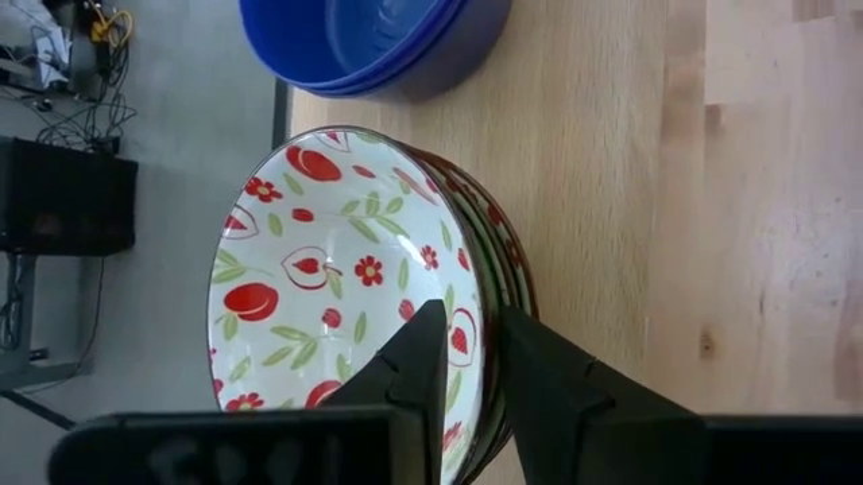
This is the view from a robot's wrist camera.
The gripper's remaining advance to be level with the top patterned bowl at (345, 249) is 2.3 inches.
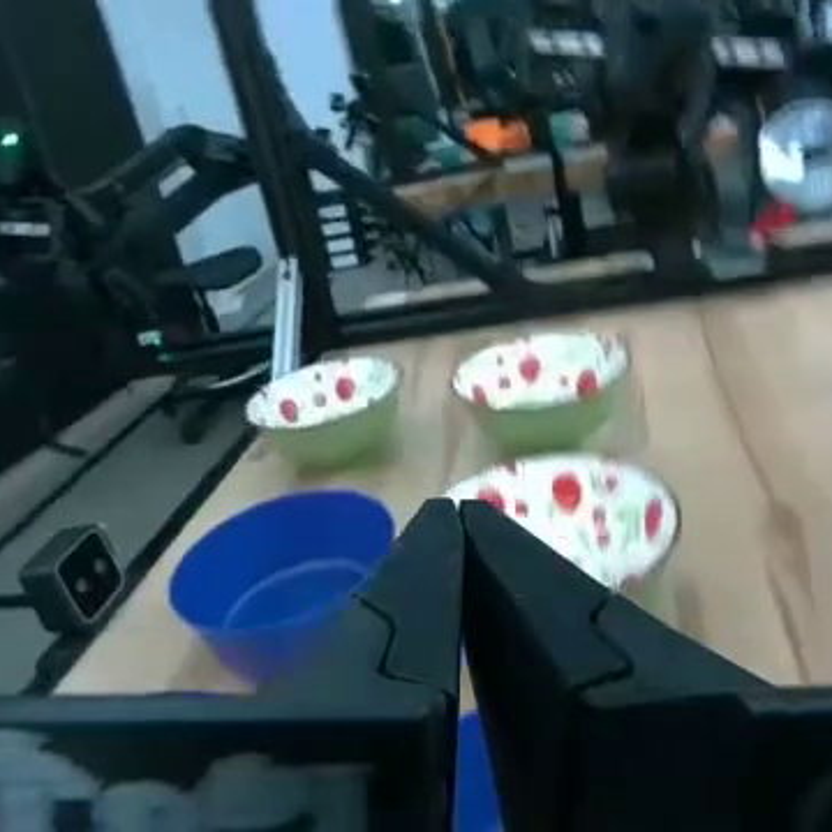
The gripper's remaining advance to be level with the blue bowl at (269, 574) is 11.2 inches.
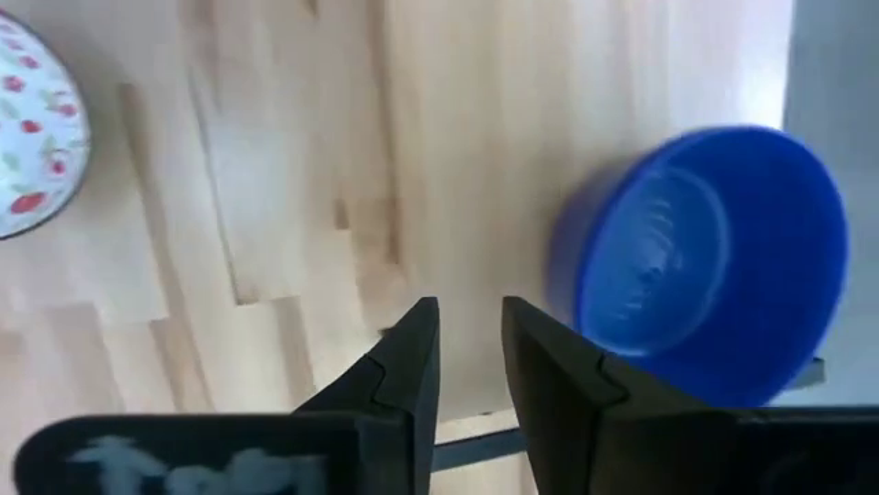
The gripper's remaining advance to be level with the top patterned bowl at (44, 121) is 6.9 inches.
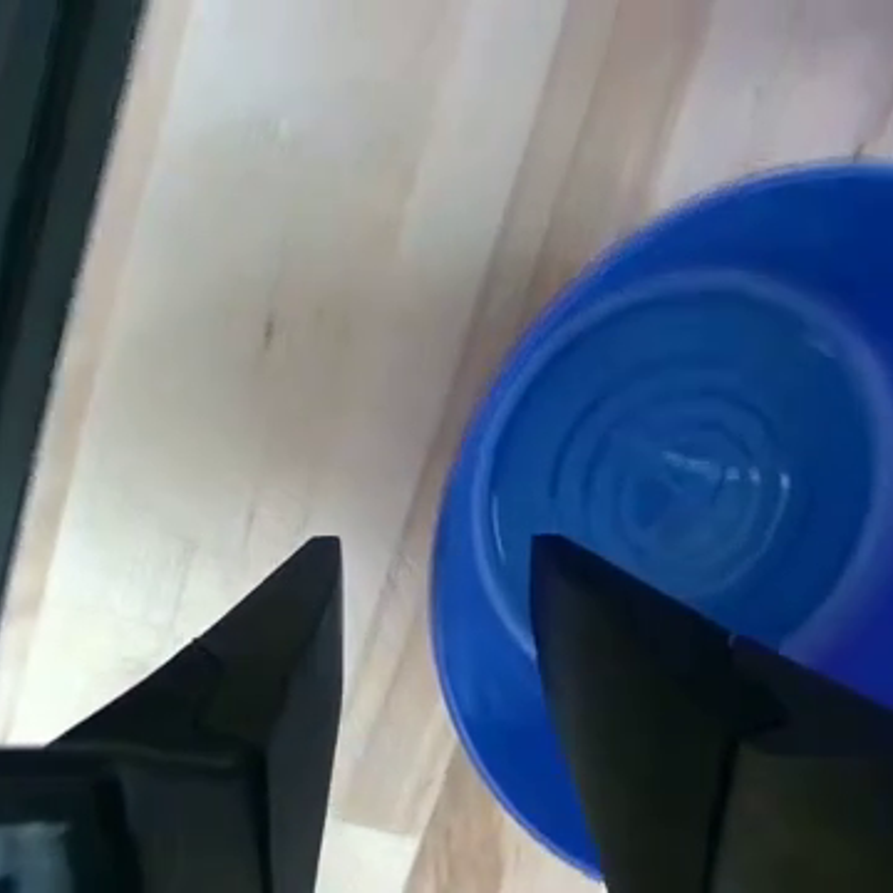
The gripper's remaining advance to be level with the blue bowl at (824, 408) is 2.3 inches.
